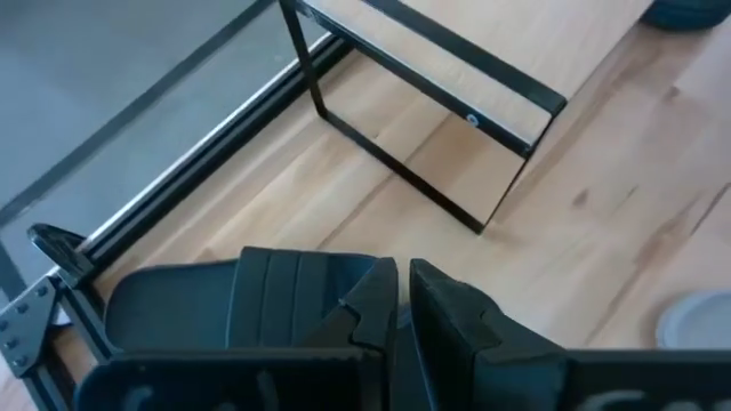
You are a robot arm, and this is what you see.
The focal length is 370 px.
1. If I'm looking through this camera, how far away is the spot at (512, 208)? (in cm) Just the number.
33.0
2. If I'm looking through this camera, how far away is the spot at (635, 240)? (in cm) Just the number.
30.9
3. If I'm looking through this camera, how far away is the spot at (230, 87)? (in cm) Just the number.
149.1
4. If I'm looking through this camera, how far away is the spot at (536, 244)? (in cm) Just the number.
31.7
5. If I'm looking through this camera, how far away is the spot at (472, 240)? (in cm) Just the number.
32.5
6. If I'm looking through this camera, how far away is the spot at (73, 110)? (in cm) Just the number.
153.5
